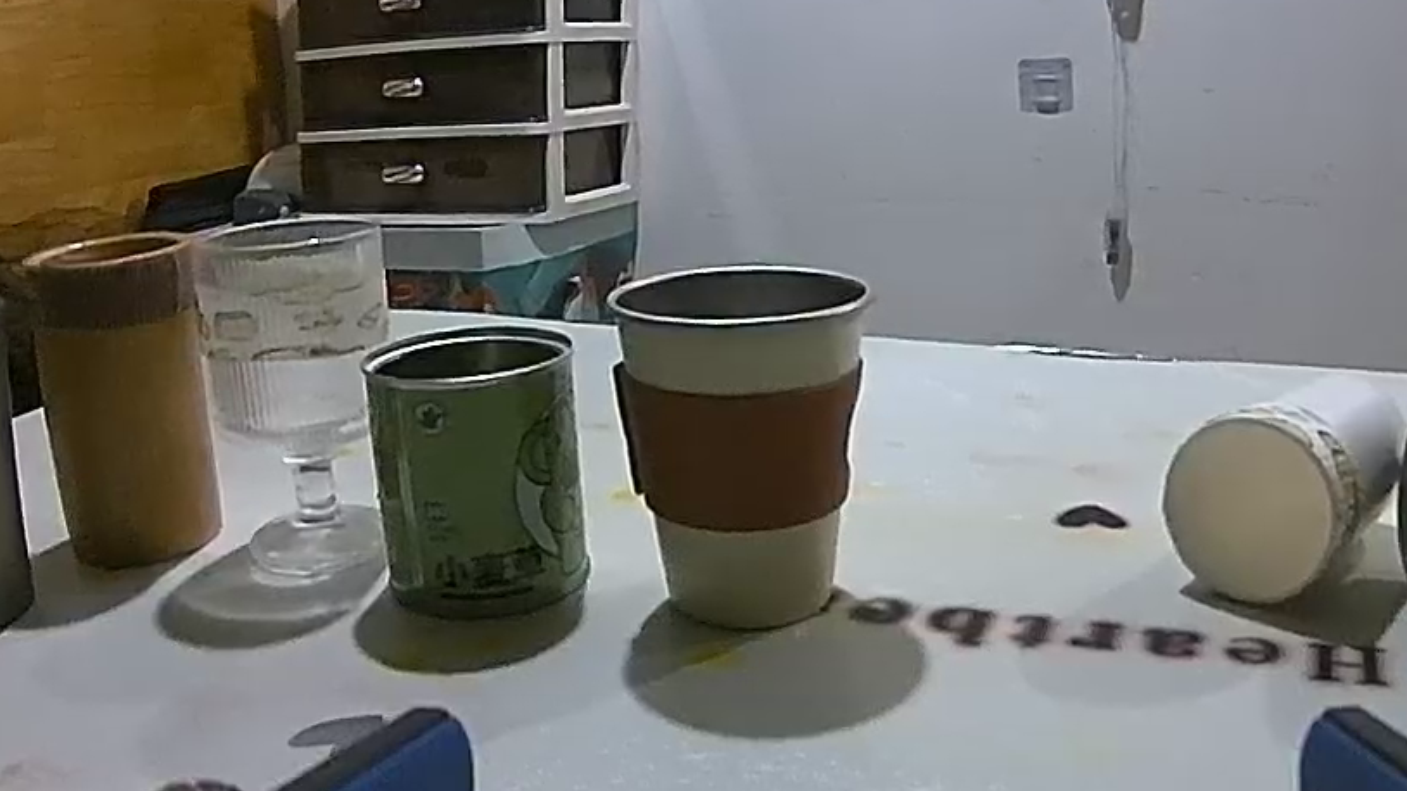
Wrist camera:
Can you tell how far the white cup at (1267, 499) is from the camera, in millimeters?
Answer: ~398 millimeters
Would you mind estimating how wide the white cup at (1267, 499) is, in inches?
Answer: ~2.3 inches
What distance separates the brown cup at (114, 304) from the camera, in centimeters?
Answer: ~40.6 centimeters
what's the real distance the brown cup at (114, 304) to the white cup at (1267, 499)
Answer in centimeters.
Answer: ~40.9 centimeters
